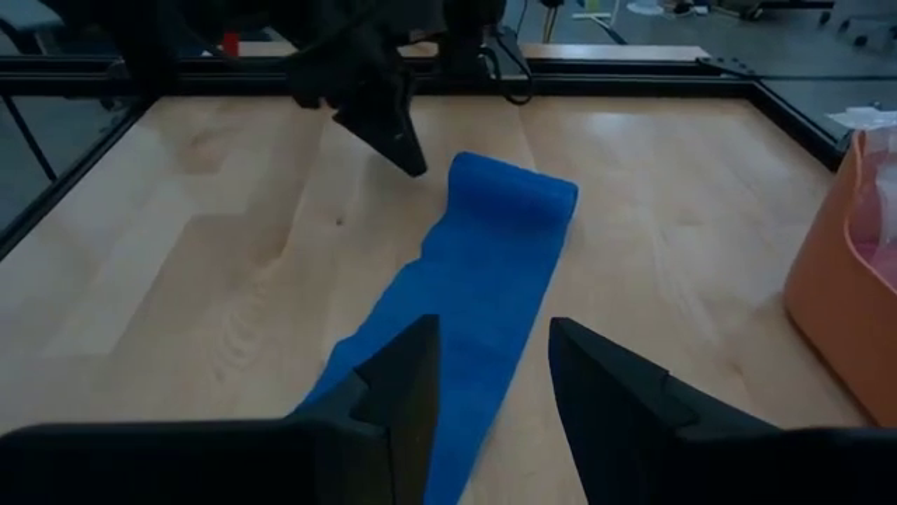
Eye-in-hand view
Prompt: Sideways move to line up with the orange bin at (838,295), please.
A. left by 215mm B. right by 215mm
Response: B

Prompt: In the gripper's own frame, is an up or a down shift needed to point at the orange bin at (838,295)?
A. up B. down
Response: B

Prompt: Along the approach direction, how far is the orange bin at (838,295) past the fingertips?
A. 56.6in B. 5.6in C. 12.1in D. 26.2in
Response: B

